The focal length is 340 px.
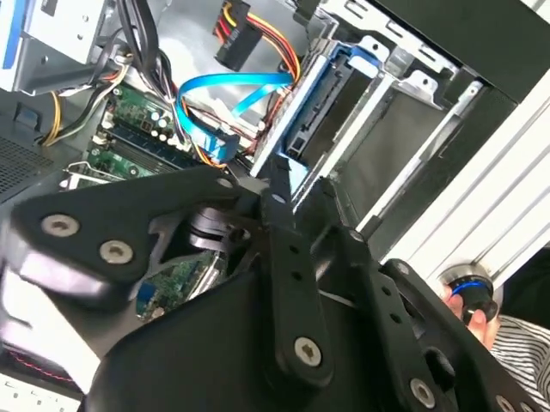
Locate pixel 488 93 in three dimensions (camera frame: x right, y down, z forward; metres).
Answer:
(0.116, -0.060, 0.182)

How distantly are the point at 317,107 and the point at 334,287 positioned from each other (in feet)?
0.42

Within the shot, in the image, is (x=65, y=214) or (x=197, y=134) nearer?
(x=65, y=214)

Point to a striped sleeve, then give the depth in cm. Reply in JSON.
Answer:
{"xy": [516, 343], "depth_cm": 70.3}

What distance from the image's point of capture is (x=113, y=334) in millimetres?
63

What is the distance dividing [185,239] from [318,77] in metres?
0.14

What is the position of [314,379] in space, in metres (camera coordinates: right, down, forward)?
(0.007, 0.031, 0.059)

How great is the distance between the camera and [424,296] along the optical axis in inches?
4.22

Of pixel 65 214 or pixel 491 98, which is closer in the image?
pixel 65 214

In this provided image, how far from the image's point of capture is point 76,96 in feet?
1.13

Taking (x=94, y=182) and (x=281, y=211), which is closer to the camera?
(x=281, y=211)

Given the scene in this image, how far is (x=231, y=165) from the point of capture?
0.978 ft

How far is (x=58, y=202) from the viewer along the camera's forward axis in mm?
73

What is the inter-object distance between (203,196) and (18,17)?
0.16m

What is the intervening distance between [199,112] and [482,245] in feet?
1.26

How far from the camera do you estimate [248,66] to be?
339 mm

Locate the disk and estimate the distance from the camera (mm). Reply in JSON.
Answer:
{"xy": [320, 94], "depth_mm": 207}

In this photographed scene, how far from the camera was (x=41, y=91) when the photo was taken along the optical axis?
0.21 metres

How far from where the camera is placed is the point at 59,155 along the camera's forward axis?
0.35 metres
